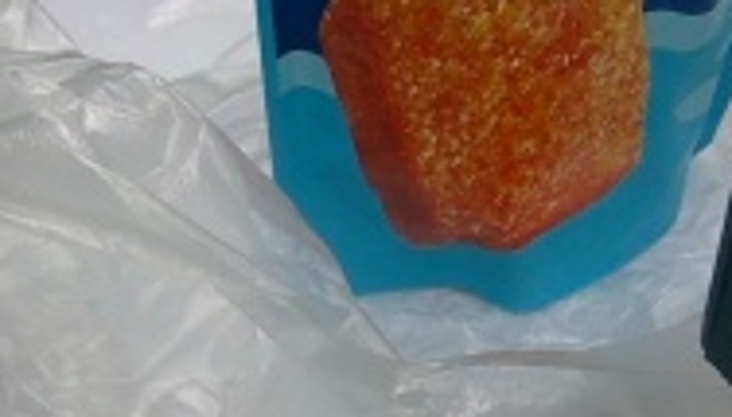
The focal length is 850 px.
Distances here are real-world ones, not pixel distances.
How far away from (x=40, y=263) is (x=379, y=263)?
11.1cm

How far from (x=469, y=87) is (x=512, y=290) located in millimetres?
67

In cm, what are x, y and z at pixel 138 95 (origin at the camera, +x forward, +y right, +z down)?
(14.5, -4.0, -2.0)

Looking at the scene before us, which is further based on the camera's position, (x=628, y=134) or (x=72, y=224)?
(x=628, y=134)

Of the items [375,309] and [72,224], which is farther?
[375,309]

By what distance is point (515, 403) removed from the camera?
114 mm

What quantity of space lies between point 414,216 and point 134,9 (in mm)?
110

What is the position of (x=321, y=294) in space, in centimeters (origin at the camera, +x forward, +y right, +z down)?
(13.1, -0.7, 1.3)

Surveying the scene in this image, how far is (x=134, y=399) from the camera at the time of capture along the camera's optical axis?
0.146m

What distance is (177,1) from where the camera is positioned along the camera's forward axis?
26.2cm

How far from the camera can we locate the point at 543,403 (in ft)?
0.379

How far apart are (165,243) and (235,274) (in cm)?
1.3

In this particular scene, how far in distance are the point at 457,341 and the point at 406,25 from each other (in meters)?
0.088

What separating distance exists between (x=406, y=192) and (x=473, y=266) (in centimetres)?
3.3

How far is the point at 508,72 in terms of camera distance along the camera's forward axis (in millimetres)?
201

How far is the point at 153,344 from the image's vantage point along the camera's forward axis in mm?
144

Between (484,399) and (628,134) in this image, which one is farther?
(628,134)

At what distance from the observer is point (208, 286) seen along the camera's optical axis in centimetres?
13.5

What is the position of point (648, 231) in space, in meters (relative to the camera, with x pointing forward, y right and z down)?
(0.260, 0.083, 0.007)

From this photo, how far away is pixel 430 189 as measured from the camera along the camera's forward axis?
0.709 feet

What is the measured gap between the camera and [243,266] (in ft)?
0.417
